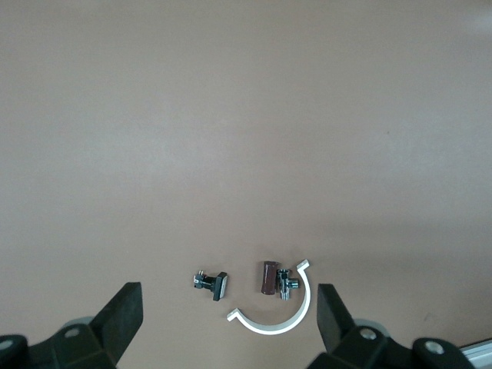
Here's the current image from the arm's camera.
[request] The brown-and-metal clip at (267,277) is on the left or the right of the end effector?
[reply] right
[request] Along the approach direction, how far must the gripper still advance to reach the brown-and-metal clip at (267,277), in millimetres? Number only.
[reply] 412
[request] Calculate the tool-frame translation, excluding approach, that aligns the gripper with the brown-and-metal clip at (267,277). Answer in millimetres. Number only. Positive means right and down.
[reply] [48, 152]
